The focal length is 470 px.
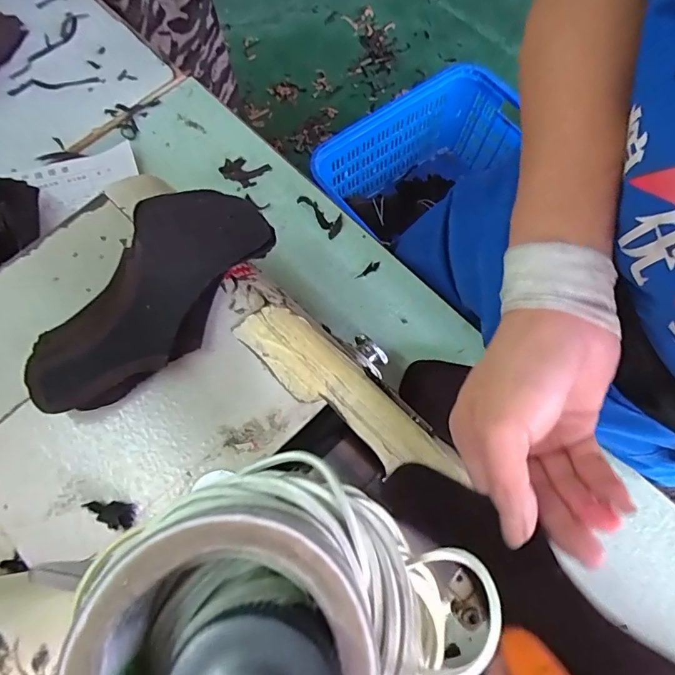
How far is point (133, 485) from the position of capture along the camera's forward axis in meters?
0.28

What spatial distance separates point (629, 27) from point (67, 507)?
1.301 ft

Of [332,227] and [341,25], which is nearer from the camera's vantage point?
[332,227]

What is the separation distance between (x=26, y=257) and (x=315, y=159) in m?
0.86

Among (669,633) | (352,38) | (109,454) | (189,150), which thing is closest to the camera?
(109,454)

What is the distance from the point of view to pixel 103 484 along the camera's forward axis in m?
0.28

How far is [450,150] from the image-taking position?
1.33m

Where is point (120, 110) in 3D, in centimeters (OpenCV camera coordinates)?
(-24.1, -25.3, 52.5)

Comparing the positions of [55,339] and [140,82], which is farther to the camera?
[140,82]

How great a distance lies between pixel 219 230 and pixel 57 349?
123mm

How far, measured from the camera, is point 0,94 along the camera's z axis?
0.53 meters

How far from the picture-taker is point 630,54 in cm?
23.8

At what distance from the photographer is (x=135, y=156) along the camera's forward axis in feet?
1.70

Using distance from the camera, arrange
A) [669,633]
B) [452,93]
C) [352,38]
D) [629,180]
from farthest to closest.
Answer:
[352,38], [452,93], [669,633], [629,180]

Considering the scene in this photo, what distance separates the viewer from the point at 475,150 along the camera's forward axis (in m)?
1.31

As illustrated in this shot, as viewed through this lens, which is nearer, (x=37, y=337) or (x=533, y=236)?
(x=533, y=236)

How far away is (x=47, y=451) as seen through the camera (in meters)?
0.28

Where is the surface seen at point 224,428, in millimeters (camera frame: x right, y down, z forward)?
(-69, 56, 288)

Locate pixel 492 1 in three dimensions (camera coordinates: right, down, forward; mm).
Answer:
(514, -1112, 1560)

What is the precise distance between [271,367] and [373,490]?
9.8 cm

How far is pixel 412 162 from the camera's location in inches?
51.64

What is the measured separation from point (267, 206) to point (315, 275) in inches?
3.68

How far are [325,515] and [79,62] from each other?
0.64 meters
